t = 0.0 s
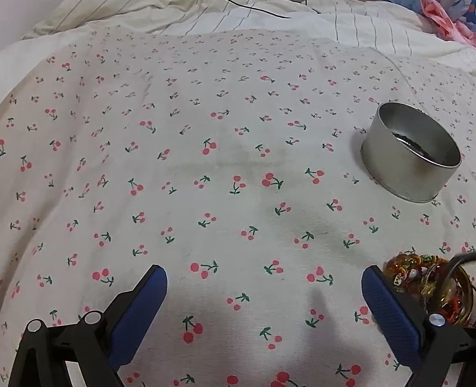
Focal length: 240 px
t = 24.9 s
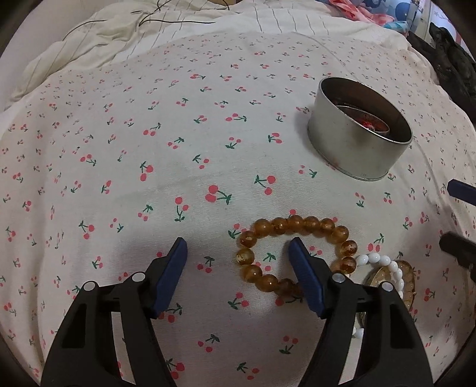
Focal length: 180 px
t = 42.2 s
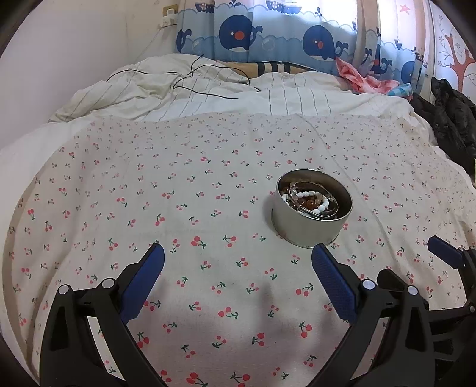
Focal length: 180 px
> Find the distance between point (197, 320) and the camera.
14.0cm
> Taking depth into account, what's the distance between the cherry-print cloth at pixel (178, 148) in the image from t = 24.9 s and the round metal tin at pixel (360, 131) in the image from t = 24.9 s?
14.0cm
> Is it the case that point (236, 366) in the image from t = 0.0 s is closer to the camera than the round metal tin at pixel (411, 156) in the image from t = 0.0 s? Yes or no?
yes
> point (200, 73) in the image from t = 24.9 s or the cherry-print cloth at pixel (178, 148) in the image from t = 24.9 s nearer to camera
the cherry-print cloth at pixel (178, 148) in the image from t = 24.9 s
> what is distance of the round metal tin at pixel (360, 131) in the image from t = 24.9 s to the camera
10.0cm
